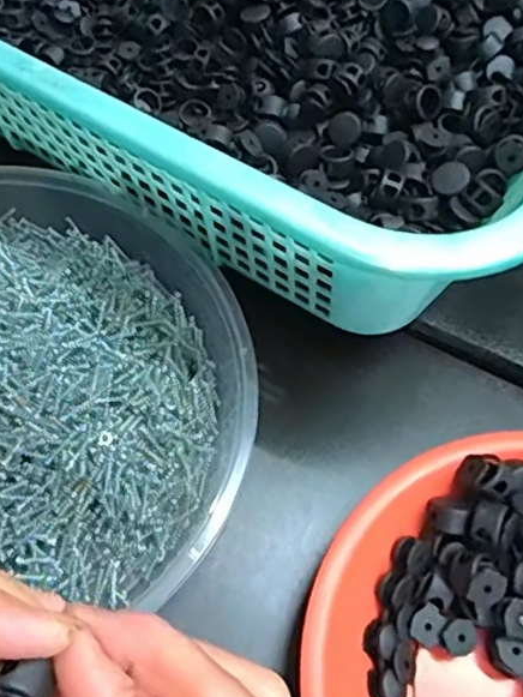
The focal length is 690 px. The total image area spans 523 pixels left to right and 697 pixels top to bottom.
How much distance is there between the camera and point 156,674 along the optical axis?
16.7 cm

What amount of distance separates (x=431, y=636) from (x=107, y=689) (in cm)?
15.3

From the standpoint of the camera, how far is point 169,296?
33.3 centimetres

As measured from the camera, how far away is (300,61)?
0.379m

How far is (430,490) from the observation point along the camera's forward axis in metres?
0.287

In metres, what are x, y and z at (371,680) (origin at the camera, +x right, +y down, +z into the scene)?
(0.039, 0.124, 0.261)

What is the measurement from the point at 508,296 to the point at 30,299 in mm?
229

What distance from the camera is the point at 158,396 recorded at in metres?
0.297

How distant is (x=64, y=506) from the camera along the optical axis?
273mm

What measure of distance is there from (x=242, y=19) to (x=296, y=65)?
4.0 cm

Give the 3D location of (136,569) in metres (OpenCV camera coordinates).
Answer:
(-0.052, 0.089, 0.272)

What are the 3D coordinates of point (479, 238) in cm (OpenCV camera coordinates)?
(7.1, -3.7, 23.7)

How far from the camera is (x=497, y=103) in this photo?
348mm

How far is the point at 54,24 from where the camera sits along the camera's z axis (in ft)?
1.344

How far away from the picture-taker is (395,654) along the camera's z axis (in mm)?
260

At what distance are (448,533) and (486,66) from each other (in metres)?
0.245

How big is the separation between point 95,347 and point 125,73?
0.177m
